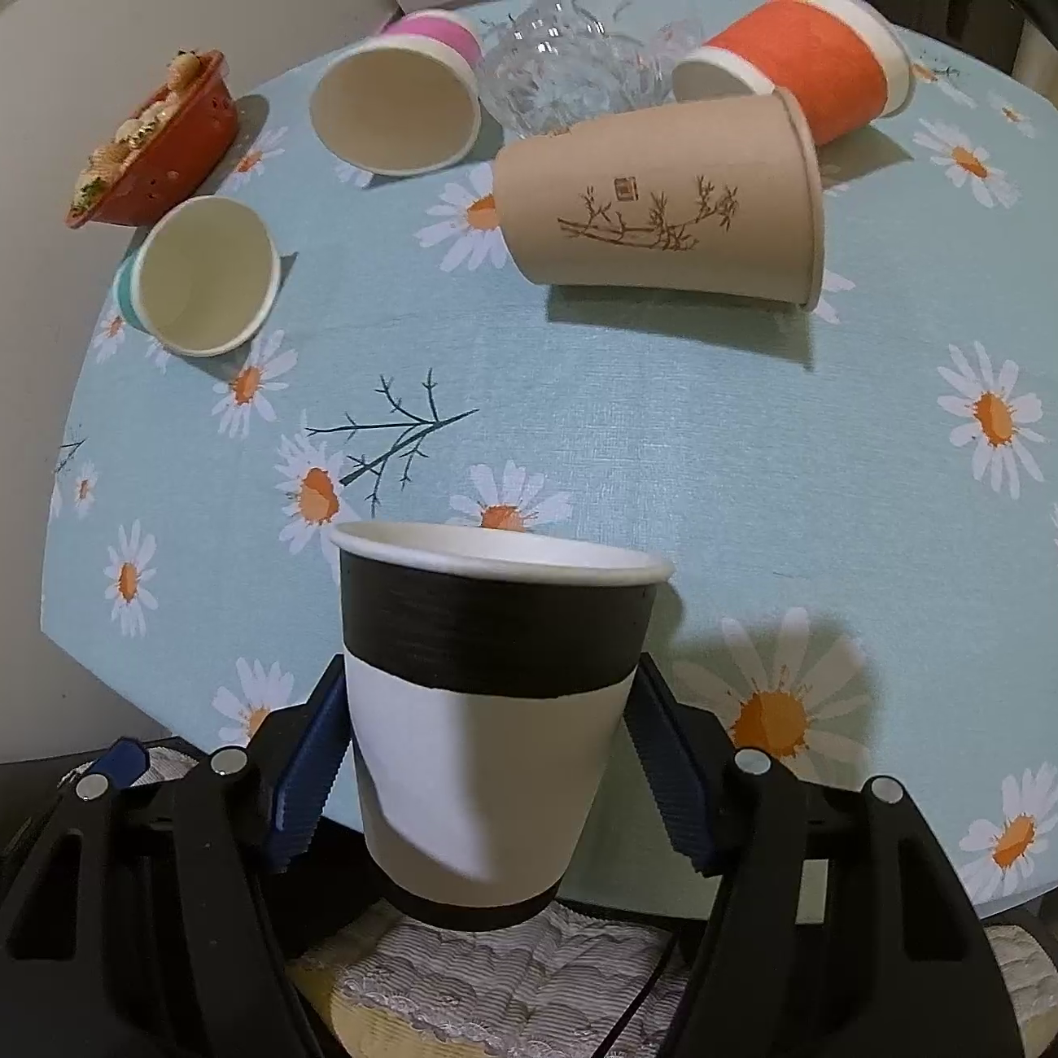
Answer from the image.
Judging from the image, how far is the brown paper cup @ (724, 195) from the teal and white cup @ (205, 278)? about 20.5 centimeters
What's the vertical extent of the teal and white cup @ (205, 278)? about 7.0 centimeters
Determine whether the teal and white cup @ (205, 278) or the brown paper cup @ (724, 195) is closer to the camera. the brown paper cup
